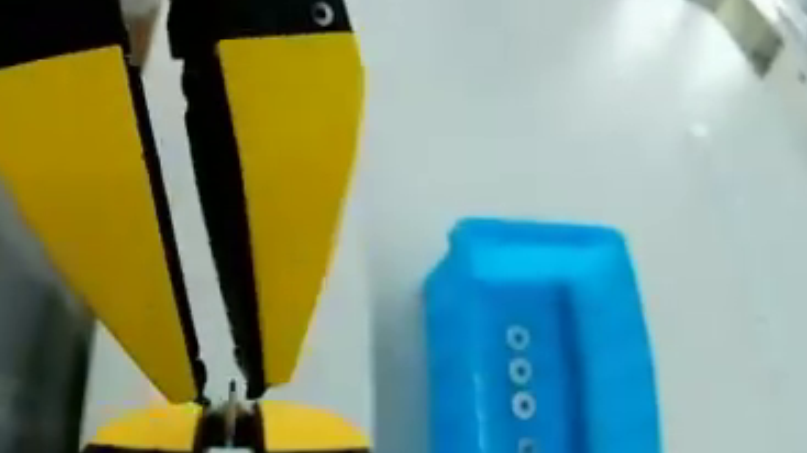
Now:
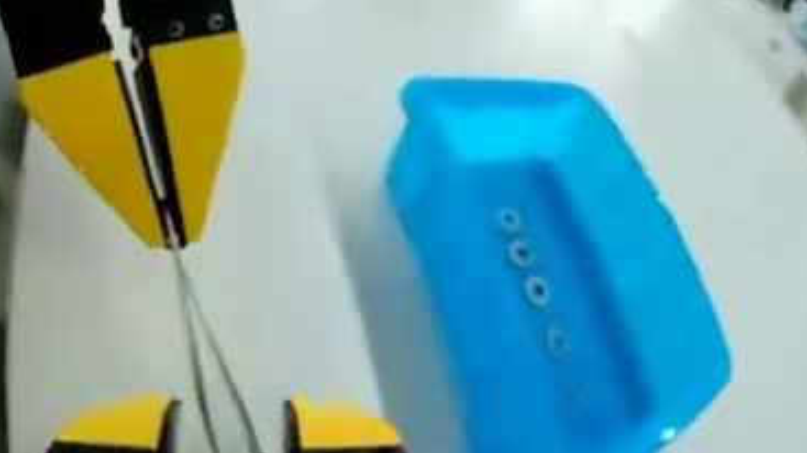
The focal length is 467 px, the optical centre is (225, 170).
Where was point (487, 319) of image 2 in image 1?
[463, 438]
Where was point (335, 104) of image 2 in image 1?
[394, 201]
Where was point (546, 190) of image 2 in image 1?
[561, 313]
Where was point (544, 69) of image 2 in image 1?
[595, 180]
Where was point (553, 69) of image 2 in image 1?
[604, 180]
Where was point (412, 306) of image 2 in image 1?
[414, 402]
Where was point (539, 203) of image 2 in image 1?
[550, 325]
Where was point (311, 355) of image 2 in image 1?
hidden
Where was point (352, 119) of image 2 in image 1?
[406, 220]
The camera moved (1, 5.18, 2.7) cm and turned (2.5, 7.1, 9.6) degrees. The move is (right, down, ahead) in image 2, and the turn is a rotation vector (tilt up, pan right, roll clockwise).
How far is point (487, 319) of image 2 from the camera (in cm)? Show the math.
Same point in image 1: (463, 438)
Lens distortion: too large to triangulate
Depth ~ 13.2 cm
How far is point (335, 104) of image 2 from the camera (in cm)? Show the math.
Same point in image 1: (394, 201)
Lens distortion: small
Without the rotation = (394, 201) rotated by (-2.5, -7.1, -9.6) degrees = (336, 197)
Parallax in y = 197 - 104 = 93 px
Pixels from centre = 197 - 170 = 27 px
Depth = (focal length * move down - pixels from centre * move ahead) / parallax = (467 * 5.18 - 27 * 2.7) / 93 = (2419.06 - 72.9) / 93 = 2346.16 / 93 = 25.2 cm
